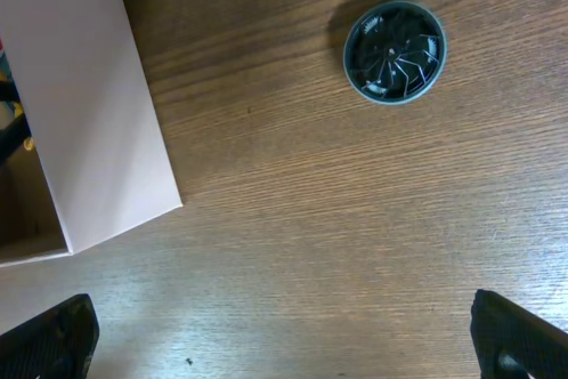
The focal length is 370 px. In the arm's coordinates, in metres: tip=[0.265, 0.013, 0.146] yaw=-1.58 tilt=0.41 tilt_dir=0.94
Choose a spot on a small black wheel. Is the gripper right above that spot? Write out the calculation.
Small black wheel: at (395, 50)
Going straight down, the gripper lands at: (356, 189)
Error right in the picture ~ 0.020 m
Error up in the picture ~ 0.081 m
Picture right, in the arm's axes = (cos(yaw), sin(yaw)) = (cos(-1.58), sin(-1.58)) = (-0.009, -1.000)
Picture up, in the arm's axes = (-sin(yaw), cos(yaw)) = (1.000, -0.009)
Move = error right * picture right + error up * picture up = 0.020 * (-0.009, -1.000) + 0.081 * (1.000, -0.009) = (0.081, -0.021) m
New position = tip + move = (0.265, 0.013) + (0.081, -0.021) = (0.346, -0.008) m
Distance to move = sqrt(0.081**2 + (-0.021)**2) = 0.084 m
Lined up (within 0.02 m)? 0.084 >= 0.02, so no
